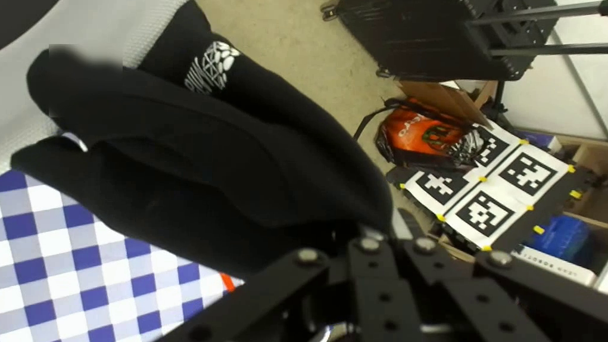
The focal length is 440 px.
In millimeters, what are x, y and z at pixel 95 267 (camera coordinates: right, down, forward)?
(-320, 149, 659)

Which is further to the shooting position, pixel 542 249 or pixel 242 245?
pixel 542 249

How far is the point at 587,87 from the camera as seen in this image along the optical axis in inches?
68.12

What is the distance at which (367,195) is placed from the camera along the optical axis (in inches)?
6.41

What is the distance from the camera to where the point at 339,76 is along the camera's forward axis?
1898mm

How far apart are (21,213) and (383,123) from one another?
167.5 centimetres

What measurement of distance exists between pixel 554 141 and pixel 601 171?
238 mm

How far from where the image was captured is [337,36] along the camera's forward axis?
6.060 ft

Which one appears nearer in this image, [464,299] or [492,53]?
[464,299]

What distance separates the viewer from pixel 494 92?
2068 millimetres

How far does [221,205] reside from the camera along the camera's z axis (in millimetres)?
184

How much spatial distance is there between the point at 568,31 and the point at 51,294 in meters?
1.696

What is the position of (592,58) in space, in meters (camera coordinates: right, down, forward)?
(1.012, -0.396, 1.577)

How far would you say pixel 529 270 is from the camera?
0.118 m

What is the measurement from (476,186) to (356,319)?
1906 millimetres

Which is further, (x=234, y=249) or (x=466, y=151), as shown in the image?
(x=466, y=151)

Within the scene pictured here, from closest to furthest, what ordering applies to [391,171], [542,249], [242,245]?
[242,245] → [542,249] → [391,171]

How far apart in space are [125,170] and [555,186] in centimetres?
180.5

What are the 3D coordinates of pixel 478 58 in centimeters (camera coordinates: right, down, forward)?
(56.0, -36.3, 143.3)

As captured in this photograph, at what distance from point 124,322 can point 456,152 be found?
150.6cm

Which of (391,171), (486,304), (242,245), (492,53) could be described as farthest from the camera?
(391,171)

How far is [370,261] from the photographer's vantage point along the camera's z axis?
121mm

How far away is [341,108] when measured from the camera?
194.7 cm
